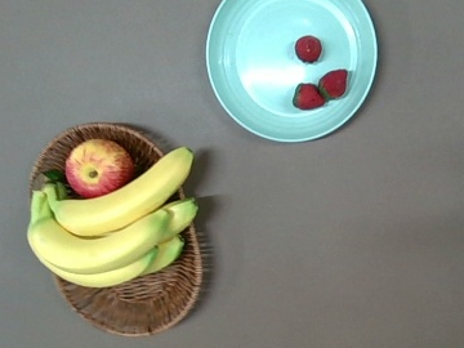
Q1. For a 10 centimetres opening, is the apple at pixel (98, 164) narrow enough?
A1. yes

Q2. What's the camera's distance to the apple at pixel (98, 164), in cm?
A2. 57.0 centimetres

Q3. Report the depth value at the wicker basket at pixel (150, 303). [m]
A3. 0.661 metres

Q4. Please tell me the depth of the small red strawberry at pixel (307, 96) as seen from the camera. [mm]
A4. 577 millimetres

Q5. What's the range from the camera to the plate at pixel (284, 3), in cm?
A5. 58.0 centimetres

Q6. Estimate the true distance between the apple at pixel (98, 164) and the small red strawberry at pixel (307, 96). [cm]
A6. 25.2 centimetres

